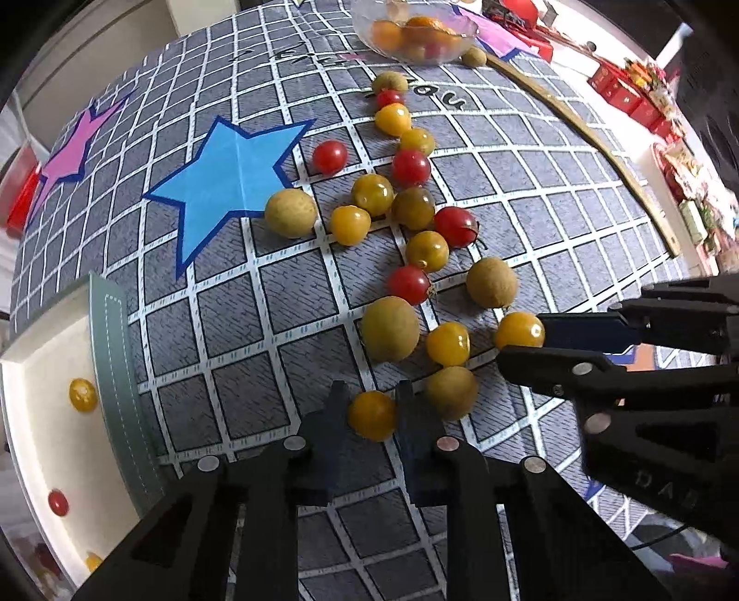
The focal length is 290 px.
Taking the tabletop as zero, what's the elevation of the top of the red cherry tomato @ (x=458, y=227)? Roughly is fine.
2 centimeters
